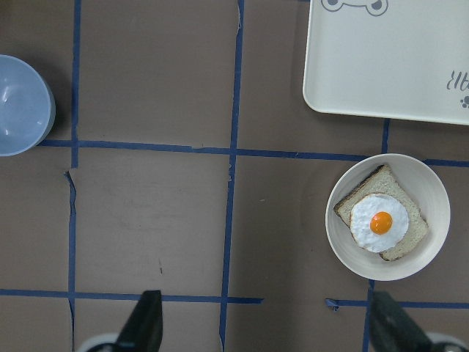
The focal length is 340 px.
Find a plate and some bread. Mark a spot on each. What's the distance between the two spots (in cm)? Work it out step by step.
Plate: pixel (418, 179), depth ≈ 53.3 cm
Bread: pixel (379, 181), depth ≈ 52.5 cm
Gap across the image ≈ 6.3 cm
Depth gap = 53.3 - 52.5 = 0.8 cm
Total distance = √(gap across the image² + depth gap²) = √(6.3² + 0.8²) = 6.4 cm
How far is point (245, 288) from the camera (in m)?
0.549
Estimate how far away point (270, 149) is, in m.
0.532
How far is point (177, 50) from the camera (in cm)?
51.3
